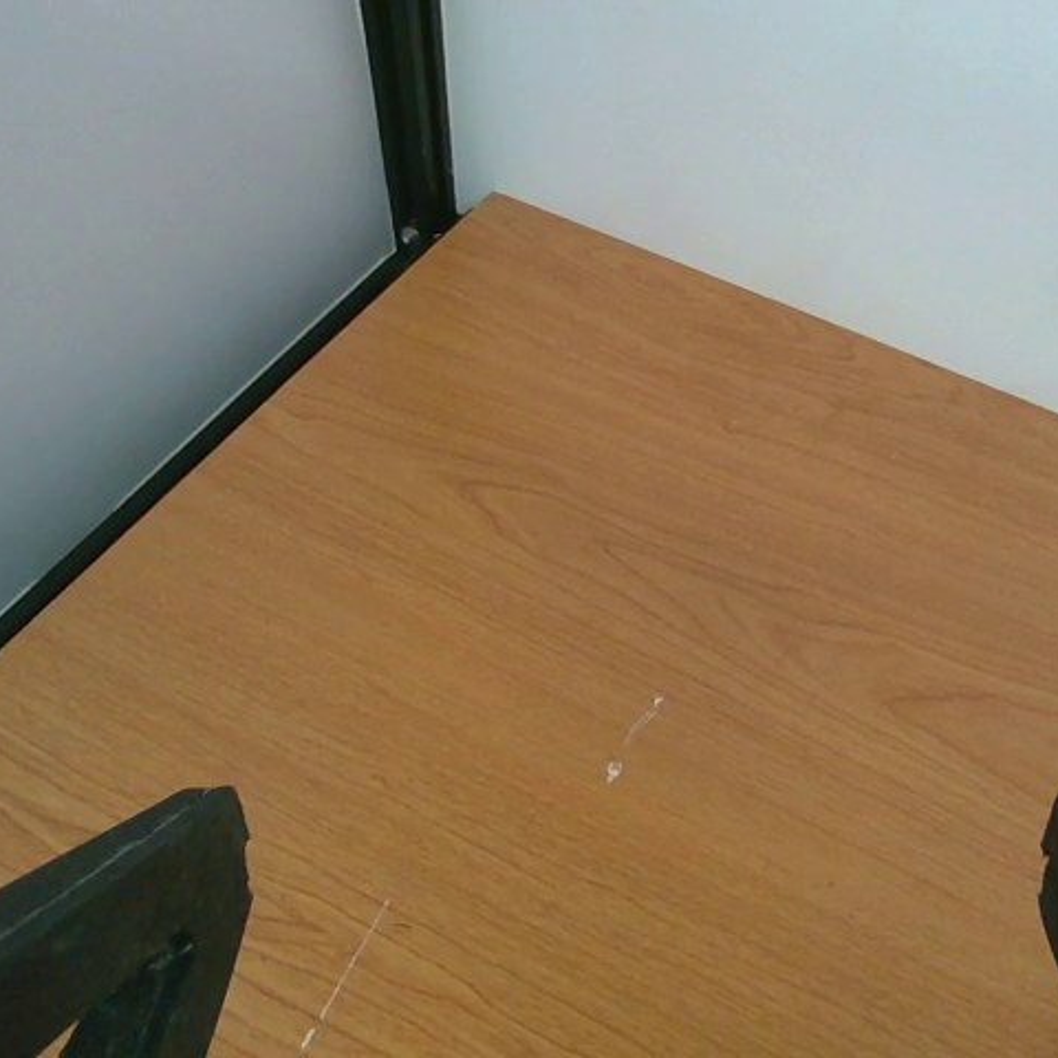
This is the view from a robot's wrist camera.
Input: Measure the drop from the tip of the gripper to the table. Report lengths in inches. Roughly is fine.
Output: about 8 in
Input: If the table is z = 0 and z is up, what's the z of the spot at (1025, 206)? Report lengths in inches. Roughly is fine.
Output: about 4 in
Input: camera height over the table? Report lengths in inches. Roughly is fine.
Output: about 12 in
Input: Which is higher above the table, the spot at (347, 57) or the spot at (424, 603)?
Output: the spot at (347, 57)
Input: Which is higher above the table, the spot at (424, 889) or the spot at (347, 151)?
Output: the spot at (347, 151)
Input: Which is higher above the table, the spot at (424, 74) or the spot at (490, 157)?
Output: the spot at (424, 74)
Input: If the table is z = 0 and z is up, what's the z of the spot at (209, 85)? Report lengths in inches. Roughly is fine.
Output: about 4 in
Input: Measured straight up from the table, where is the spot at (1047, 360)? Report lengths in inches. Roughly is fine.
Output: about 1 in
